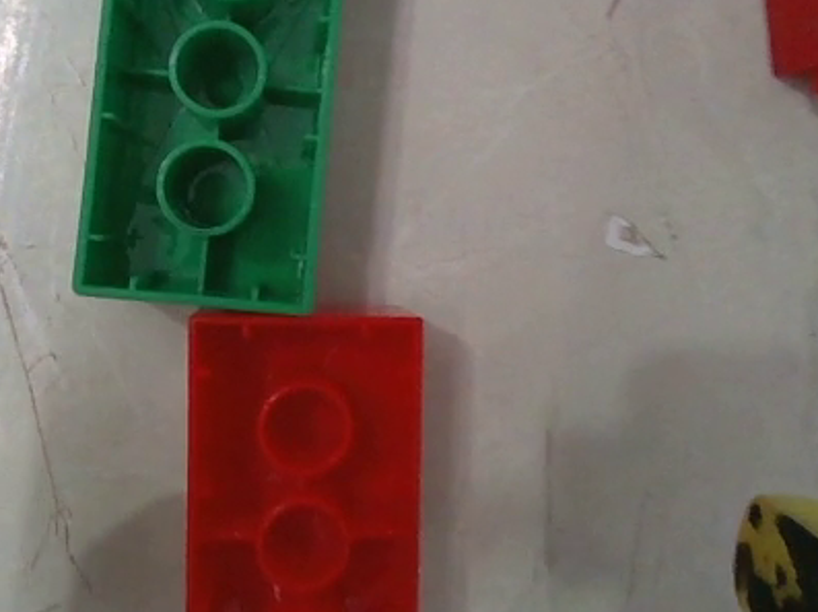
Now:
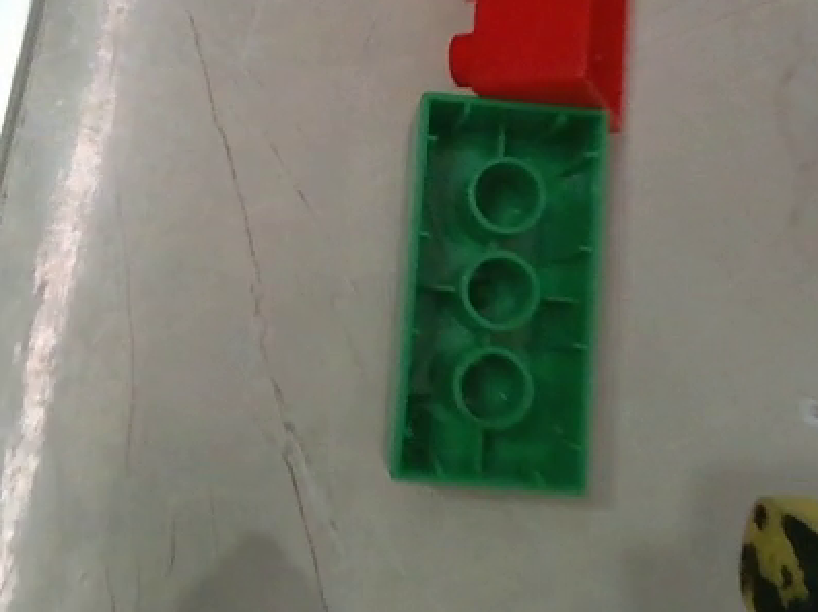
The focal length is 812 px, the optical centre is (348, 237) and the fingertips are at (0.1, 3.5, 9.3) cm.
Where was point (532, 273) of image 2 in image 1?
[257, 47]
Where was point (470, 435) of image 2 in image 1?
[196, 246]
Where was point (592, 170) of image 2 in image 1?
out of view
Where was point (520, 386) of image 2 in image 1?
[243, 186]
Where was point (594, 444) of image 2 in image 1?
[339, 258]
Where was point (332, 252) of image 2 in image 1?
[51, 36]
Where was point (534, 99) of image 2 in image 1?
out of view
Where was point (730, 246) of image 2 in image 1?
[534, 40]
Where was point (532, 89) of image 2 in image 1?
out of view
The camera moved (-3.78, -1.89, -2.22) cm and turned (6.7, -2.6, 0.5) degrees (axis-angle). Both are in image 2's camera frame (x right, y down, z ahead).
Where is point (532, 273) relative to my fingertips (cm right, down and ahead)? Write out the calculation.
In image 1: (257, 47)
Lens distortion: small
Without the rotation = (257, 47) rotated by (-6.7, 2.6, -0.5) degrees = (294, 146)
Shift in x = 294 - 532 = -238 px
Pixels from centre = 294 - 348 = -54 px
Depth = (focal length * move right - pixels from centre * move ahead) / shift = (812 * (-3.78) - (-54) * (-2.22)) / (-238) = (-3069.36 - 119.88) / (-238) = -3189.24 / (-238) = 13.4 cm
Right of the camera = (x - centre x) * depth / focal length = (532 - 348) * 13.4 / 812 = 3.0 cm
Down from the camera = (y - centre y) * depth / focal length = (273 - 237) * 13.4 / 812 = 0.6 cm
From the fingertips = (right, down, depth) - fingertips = (3.0, 0.6, 13.4) - (0.1, 3.5, 9.3) = (2.9, -2.9, 4.1) cm
Between the fingers? no
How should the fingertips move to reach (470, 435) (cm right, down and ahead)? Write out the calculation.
In image 1: (196, 246)
Lens distortion: small
Without the rotation = (196, 246) rotated by (-6.7, 2.6, -0.5) degrees = (233, 342)
Shift in x = 233 - 470 = -237 px
Pixels from centre = 233 - 348 = -115 px
Depth = (focal length * move right - pixels from centre * move ahead) / shift = (812 * (-3.78) - (-115) * (-2.22)) / (-237) = (-3069.36 - 255.3) / (-237) = -3324.66 / (-237) = 14.0 cm
Right of the camera = (x - centre x) * depth / focal length = (470 - 348) * 14.0 / 812 = 2.1 cm
Down from the camera = (y - centre y) * depth / focal length = (435 - 237) * 14.0 / 812 = 3.4 cm
From the fingertips = (right, down, depth) - fingertips = (2.1, 3.4, 14.0) - (0.1, 3.5, 9.3) = (2.0, -0.1, 4.7) cm
Between the fingers? no
